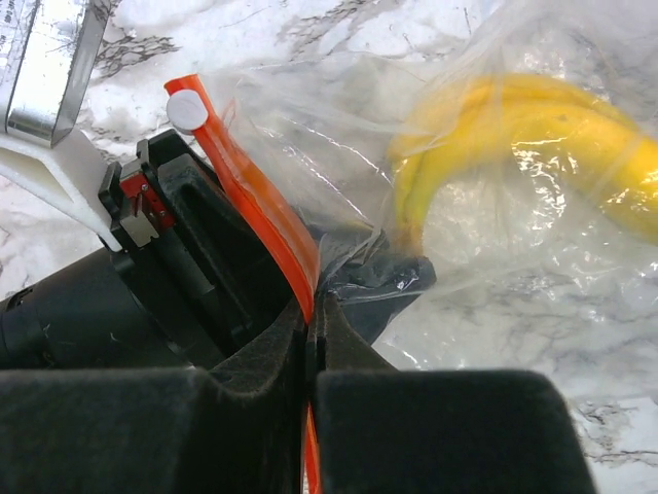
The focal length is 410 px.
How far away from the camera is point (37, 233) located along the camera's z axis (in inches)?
12.05

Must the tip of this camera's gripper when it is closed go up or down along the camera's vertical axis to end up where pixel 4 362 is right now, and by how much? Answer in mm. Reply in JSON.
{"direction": "down", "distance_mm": 18}

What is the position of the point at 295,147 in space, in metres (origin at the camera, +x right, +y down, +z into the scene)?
(-0.024, -0.067, 0.270)

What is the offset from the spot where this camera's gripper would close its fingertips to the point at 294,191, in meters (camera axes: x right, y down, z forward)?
(-0.017, -0.056, 0.117)

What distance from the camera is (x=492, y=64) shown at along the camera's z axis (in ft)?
0.823

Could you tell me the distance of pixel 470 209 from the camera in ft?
0.820

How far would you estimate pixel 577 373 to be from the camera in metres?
0.255

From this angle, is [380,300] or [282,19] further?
[282,19]

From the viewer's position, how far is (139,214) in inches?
4.74

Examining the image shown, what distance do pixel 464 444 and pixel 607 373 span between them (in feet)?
0.928

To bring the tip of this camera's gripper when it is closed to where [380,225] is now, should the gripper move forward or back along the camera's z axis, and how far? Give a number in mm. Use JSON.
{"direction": "forward", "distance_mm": 103}

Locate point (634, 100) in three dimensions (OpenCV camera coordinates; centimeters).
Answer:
(18.4, -9.0, 24.2)

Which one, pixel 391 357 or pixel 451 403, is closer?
pixel 451 403

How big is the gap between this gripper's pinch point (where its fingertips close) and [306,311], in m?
0.030

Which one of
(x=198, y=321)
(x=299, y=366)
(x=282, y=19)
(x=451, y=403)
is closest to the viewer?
(x=451, y=403)

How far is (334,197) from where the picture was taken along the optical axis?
0.266 m

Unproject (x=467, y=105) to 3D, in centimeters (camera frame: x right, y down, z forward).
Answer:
(8.1, -8.5, 23.8)

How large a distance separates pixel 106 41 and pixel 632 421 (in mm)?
439

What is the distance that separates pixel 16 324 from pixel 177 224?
65 millimetres

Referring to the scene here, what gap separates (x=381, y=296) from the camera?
174 mm

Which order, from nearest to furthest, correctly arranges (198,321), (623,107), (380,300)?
(198,321)
(380,300)
(623,107)

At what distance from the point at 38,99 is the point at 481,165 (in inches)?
8.53

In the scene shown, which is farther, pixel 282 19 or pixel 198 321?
pixel 282 19

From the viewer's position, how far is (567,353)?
10.04 inches

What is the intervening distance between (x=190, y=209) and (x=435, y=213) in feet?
0.561

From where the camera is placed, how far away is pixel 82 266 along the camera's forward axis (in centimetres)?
14.3

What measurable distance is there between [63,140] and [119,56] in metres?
0.221
